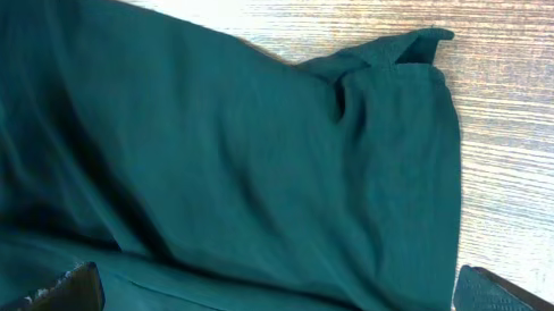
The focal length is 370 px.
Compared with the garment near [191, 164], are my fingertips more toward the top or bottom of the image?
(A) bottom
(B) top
A
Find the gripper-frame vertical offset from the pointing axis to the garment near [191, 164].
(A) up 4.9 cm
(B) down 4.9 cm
B
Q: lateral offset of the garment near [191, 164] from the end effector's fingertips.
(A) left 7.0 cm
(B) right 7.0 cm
A
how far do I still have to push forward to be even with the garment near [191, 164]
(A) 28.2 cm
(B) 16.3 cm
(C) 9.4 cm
B
